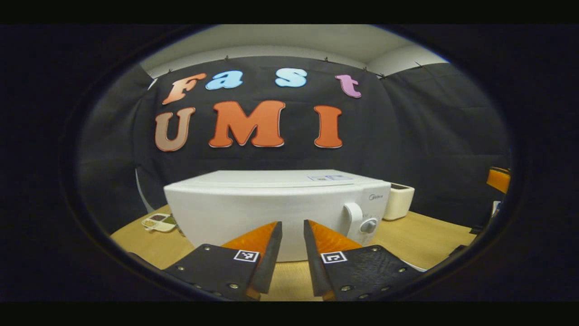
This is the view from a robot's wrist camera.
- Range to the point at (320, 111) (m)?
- 0.70 m
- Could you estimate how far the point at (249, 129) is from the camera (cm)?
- 67 cm
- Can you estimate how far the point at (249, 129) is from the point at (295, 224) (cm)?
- 60 cm
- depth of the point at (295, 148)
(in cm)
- 72 cm
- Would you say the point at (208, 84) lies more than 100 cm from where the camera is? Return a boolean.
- false
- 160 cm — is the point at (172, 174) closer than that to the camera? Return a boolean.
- true
